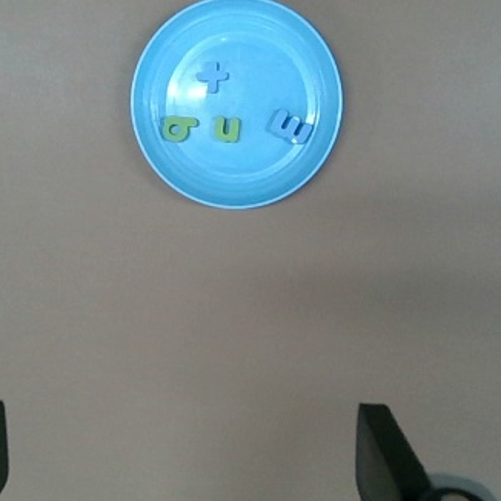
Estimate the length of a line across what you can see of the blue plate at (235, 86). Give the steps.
Physical span ≈ 20.0 cm
Opposite edges: (131, 102), (341, 102)
Apparent span = 341 − 131 = 210 px
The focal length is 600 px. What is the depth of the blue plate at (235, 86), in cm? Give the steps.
Depth = focal length × physical span ÷ apparent span = 600 × 20.0 ÷ 210 = 57.1 cm
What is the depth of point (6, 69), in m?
0.587
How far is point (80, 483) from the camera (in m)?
0.651
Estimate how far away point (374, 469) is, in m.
0.133
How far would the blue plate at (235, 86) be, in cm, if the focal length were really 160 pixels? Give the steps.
Depth = focal length × physical span ÷ apparent span = 160 × 20.0 ÷ 210 = 15.2 cm
